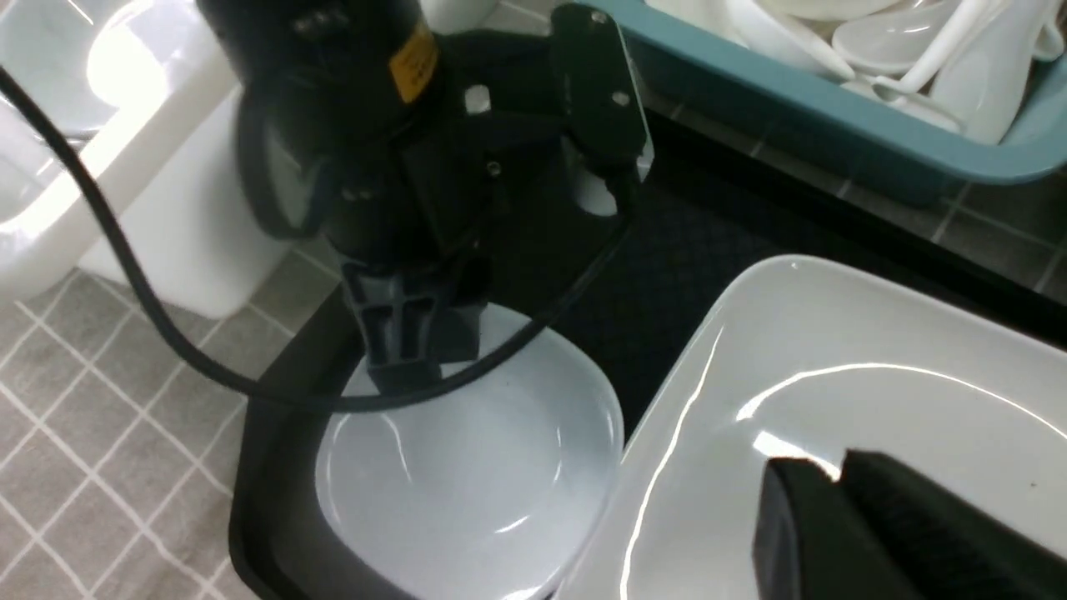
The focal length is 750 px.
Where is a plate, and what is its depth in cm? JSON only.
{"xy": [464, 480], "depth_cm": 34.1}
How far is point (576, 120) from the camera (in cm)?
23.4
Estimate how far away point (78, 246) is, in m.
0.279
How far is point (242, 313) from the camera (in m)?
0.409
